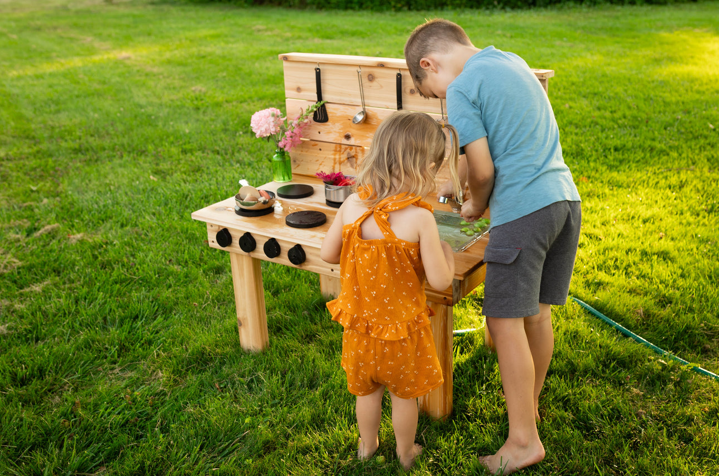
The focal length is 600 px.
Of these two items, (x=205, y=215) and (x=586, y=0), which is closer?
(x=205, y=215)

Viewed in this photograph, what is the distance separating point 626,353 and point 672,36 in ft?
28.2

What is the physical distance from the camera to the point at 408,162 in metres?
1.96

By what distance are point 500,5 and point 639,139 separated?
35.8ft

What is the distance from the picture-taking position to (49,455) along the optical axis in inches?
95.5

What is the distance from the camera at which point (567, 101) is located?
6.57 m

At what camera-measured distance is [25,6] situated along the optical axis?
19.4 meters

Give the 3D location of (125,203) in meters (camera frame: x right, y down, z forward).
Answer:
(-1.93, -0.28, 4.92)

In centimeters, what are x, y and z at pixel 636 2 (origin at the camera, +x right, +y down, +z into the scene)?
(650, -553, 1409)

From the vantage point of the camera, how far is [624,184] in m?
4.75

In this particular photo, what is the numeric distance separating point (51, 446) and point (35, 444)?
10cm

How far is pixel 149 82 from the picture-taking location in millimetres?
9159

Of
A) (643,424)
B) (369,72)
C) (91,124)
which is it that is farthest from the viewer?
(91,124)

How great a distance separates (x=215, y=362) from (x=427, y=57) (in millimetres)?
1853

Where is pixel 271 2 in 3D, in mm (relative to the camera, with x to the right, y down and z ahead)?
(-2704, -7249, 18438)

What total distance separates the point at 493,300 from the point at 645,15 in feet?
40.3

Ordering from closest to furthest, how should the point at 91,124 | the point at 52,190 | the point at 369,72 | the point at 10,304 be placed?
the point at 369,72
the point at 10,304
the point at 52,190
the point at 91,124

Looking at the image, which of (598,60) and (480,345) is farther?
(598,60)

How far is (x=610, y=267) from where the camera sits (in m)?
3.72

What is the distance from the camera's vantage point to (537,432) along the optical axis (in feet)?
7.43

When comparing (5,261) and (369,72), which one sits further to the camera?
(5,261)

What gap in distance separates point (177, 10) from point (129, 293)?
51.7 ft

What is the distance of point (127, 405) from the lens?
2.74m
